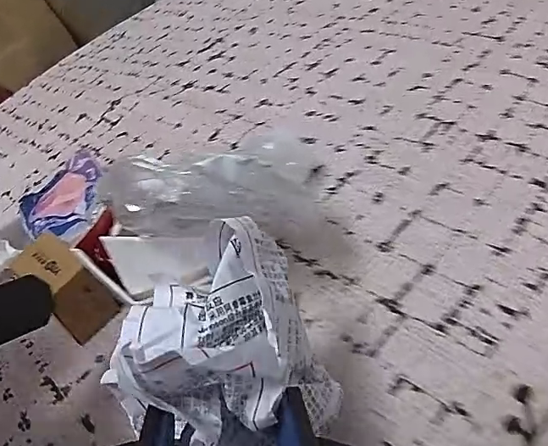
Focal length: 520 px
Q1. Is distance camera to the spot at (383,193) smaller than 40 cm? Return a boolean.
A1. True

Q2. Which is at less depth: the spot at (169,363) or the spot at (459,371)?
A2. spot at (169,363)

Q3. camera to the spot at (457,141) distance pls
(Unit: cm)
A3. 24.6

Q4. I want to know how far the spot at (207,364) is from the camera. (Unit: cm)
A4. 11.9

Q5. Quick check: how far is the spot at (74,130) from the spot at (457,141) in cm?
A5. 28.4

